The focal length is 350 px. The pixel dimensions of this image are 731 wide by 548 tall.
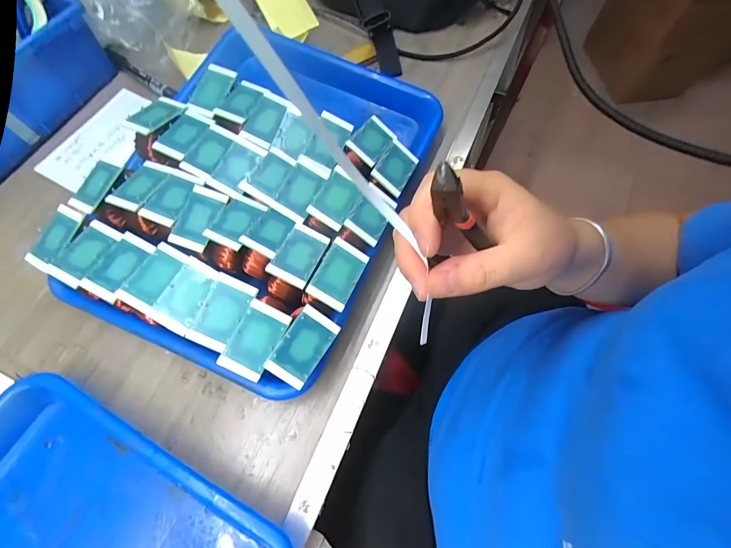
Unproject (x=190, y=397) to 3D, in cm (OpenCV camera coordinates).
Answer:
(-13.9, 9.8, 28.2)

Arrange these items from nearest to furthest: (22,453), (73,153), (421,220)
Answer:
(421,220) → (22,453) → (73,153)

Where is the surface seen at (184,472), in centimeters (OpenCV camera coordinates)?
(-12.0, 13.2, 23.5)

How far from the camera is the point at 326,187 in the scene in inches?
11.35

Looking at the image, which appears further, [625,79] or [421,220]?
[625,79]

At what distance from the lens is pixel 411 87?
37.2cm

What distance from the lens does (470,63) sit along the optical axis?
0.43 meters

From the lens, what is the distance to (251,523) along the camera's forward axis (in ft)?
0.73

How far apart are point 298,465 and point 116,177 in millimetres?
268

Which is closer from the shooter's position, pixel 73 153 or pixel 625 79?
pixel 73 153

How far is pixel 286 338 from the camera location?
237mm

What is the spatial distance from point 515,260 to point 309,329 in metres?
0.14

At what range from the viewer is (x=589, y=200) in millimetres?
1548

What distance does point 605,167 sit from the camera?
56.01 inches

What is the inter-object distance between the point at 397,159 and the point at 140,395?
28.5cm

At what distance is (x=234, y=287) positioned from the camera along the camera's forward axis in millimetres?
253

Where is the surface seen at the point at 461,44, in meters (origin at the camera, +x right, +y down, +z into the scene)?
(0.130, -0.309, 0.476)

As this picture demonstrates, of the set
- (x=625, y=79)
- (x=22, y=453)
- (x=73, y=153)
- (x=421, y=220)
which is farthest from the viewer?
(x=625, y=79)

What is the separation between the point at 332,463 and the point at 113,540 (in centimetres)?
15.5

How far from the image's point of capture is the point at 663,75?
1.33 meters

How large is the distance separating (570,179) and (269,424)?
158.3cm

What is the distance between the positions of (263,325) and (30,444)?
0.658 ft

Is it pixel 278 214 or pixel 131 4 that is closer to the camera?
pixel 278 214
